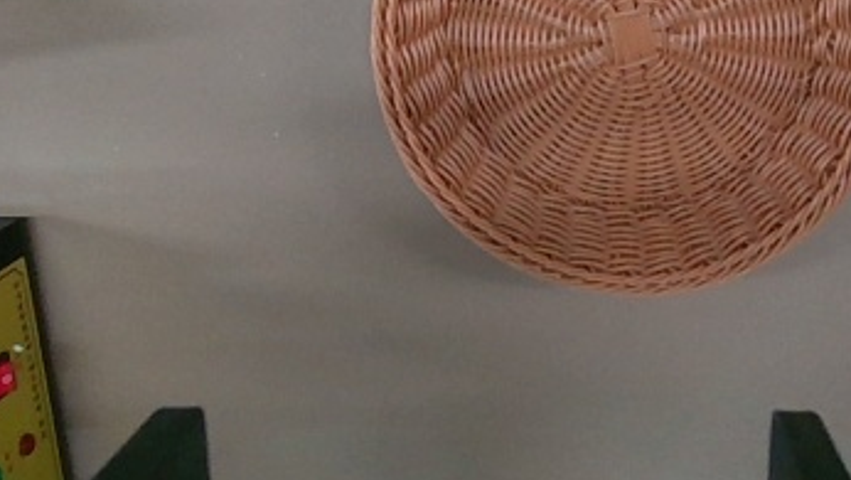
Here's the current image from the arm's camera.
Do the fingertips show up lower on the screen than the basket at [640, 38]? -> Yes.
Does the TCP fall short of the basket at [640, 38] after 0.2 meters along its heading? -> Yes.
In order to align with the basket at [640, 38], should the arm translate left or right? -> right
